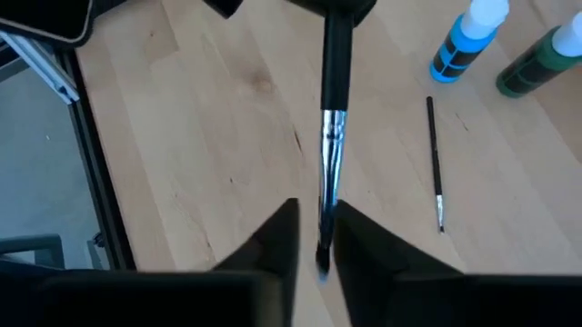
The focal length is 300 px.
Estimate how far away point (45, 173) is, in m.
1.386
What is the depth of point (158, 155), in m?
0.360
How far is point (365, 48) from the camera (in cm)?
33.6
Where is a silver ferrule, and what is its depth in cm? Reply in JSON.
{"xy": [334, 117], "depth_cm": 8.4}
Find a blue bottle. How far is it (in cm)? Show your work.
Location: (474, 31)
Edges: (453, 24), (482, 50)
Apparent size = √((482 - 453)² + (50 - 24)²) = 39 px
Real size ≈ 3.2 cm
Distance from the camera = focal length · real size / apparent size = 300 · 3.2 / 39 = 24.6 cm
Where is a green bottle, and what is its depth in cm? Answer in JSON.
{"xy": [552, 55], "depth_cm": 23.3}
